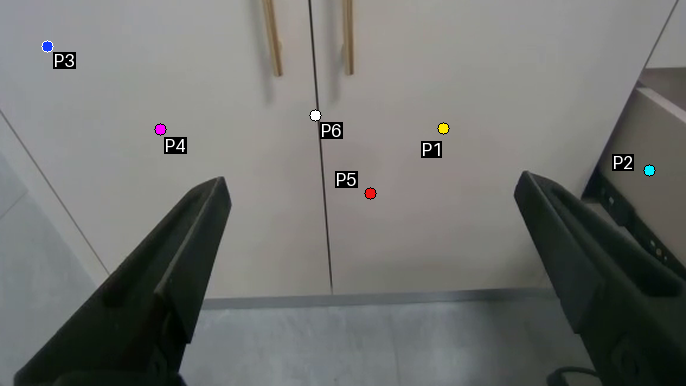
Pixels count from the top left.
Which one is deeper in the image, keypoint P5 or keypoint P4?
keypoint P5
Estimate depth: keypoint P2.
about 49.5 centimeters
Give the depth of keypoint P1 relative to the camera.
about 51.2 centimeters
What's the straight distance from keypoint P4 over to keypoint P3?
about 13.7 centimeters
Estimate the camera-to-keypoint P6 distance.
about 49.1 centimeters
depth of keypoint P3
about 42.1 centimeters
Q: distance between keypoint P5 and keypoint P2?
about 36.9 centimeters
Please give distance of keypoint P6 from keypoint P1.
about 16.9 centimeters
